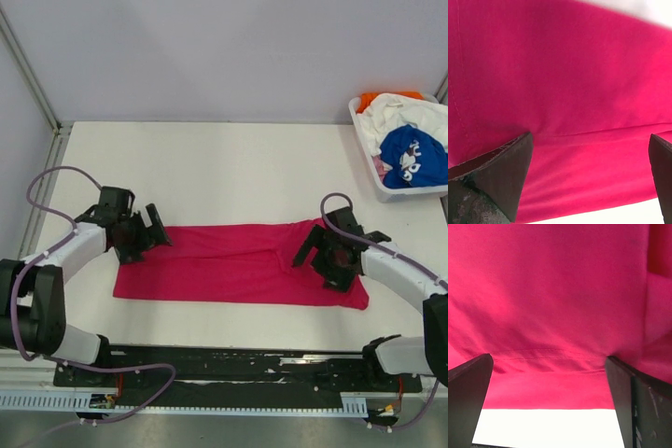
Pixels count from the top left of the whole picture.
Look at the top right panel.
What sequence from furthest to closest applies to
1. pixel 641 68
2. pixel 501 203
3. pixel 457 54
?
pixel 641 68 → pixel 457 54 → pixel 501 203

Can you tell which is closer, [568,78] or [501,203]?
[501,203]

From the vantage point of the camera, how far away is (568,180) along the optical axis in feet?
0.659

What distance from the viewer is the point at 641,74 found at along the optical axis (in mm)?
171

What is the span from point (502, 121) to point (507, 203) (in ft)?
0.196

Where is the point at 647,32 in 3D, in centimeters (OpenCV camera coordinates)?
(7.0, -6.3, 15.2)

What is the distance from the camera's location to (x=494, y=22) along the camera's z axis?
0.124 metres

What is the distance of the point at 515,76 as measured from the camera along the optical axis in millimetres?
141

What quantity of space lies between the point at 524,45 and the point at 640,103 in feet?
0.384

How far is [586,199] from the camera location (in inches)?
9.11

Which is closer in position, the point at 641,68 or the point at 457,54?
the point at 457,54

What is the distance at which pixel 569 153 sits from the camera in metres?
0.185

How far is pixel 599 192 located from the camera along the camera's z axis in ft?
0.769

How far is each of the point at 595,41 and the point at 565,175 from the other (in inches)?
4.95

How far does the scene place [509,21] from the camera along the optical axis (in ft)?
0.413

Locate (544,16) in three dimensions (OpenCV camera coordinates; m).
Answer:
(-0.009, -0.060, 0.129)

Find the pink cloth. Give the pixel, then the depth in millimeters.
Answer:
(591,93), 163 millimeters

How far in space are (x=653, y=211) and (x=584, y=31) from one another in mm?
313
